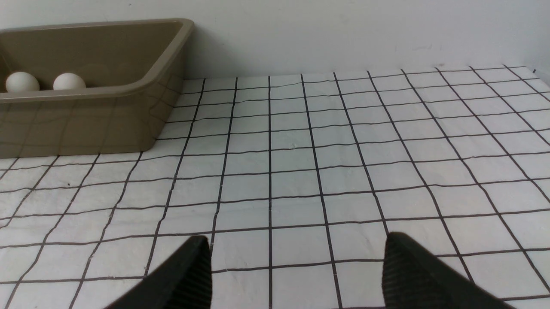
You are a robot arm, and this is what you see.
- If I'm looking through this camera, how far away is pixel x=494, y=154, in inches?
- 15.7 in.
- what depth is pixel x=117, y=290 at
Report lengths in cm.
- 29.3 cm.
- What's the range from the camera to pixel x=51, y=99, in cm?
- 37.1 cm.
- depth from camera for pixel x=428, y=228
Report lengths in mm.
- 323 mm.
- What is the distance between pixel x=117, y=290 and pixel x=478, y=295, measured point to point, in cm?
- 27.6 cm.
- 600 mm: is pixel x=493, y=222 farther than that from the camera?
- No.
